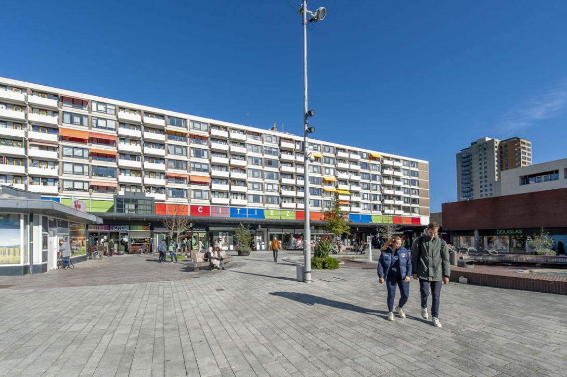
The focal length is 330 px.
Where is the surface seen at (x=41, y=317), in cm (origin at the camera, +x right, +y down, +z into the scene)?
(-527, 282, 719)

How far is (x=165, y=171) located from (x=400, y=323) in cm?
4640

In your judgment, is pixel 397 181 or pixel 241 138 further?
pixel 397 181

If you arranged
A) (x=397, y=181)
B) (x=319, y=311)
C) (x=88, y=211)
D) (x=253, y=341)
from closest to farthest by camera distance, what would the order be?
(x=253, y=341)
(x=319, y=311)
(x=88, y=211)
(x=397, y=181)

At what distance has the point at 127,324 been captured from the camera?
21.7 feet

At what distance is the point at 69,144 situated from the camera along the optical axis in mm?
42000

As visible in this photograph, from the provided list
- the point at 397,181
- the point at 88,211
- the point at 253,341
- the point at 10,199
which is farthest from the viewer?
the point at 397,181

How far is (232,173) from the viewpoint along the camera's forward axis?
2119 inches

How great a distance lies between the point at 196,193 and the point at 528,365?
49.1 metres

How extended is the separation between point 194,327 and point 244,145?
5141 centimetres

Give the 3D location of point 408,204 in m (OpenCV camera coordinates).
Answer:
(28.69, 3.70, 75.81)

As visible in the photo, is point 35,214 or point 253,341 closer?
point 253,341

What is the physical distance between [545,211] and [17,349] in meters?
39.5

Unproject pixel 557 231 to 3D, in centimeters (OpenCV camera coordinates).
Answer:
(2544, 396, 3070)

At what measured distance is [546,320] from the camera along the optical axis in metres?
6.27

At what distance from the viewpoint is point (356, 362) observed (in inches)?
175

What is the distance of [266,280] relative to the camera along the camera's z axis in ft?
42.4

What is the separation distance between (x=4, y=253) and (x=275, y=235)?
38522 mm

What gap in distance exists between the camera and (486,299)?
838 cm

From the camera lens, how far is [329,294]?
9.50 meters

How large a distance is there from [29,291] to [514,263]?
22.3 m

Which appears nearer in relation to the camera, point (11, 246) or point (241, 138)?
point (11, 246)

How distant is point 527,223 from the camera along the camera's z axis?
33031 mm
